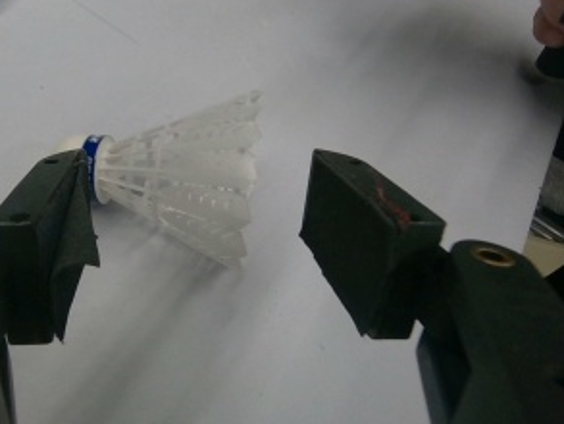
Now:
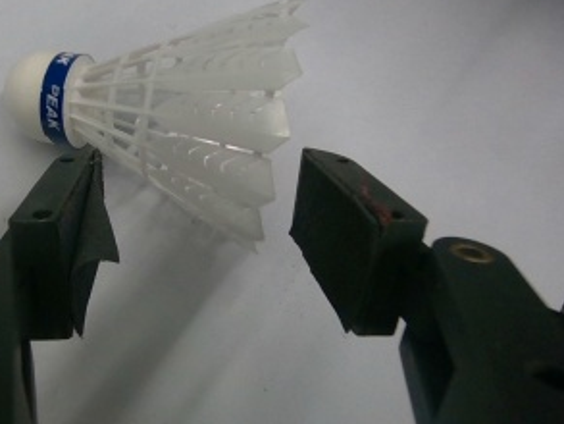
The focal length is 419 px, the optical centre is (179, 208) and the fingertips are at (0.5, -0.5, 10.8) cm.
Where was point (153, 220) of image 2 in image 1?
[160, 259]
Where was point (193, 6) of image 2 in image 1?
[185, 101]
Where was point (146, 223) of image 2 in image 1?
[155, 262]
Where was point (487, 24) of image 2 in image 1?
[408, 105]
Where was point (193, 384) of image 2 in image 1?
[196, 389]
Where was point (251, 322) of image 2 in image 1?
[243, 338]
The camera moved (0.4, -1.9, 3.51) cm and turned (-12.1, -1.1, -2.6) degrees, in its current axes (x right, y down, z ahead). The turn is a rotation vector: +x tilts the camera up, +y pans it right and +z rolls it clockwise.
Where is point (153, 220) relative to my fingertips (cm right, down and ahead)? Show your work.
Match in image 1: (160, 259)
Lens distortion: small
Corrected for the turn = (160, 259) rotated by (12.1, 1.1, 2.6) degrees = (168, 169)
Shift in y = 169 - 220 = -51 px
Pixels from centre = 169 - 208 = -39 px
Depth = (focal length * move down - pixels from centre * move ahead) / shift = (419 * (-1.9) - (-39) * 3.51) / (-51) = (-796.1 - (-136.89)) / (-51) = -659.21 / (-51) = 12.9 cm
Right of the camera = (x - centre x) * depth / focal length = (153 - 179) * 12.9 / 419 = -0.8 cm
Down from the camera = (y - centre y) * depth / focal length = (220 - 208) * 12.9 / 419 = 0.4 cm
Offset = (right, down, depth) - fingertips = (-0.8, 0.4, 12.9) - (0.5, -0.5, 10.8) = (-1.3, 0.9, 2.1) cm
If I closed now, would that point be between the fingertips? no
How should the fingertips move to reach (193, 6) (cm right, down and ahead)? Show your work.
Match in image 1: (185, 101)
Lens distortion: small
Corrected for the turn = (185, 101) rotated by (12.1, 1.1, 2.6) degrees = (201, 0)
Shift in x = 201 - 193 = 8 px, too small to triangulate
Estimated depth ~ 15.2 cm
Right of the camera = (x - centre x) * depth / focal length = (193 - 179) * 15.2 / 419 = 0.5 cm
Down from the camera = (y - centre y) * depth / focal length = (6 - 208) * 15.2 / 419 = -7.3 cm
Offset = (right, down, depth) - fingertips = (0.5, -7.3, 15.2) - (0.5, -0.5, 10.8) = (0.0, -6.8, 4.4) cm
If I closed now, would that point be between the fingertips? no
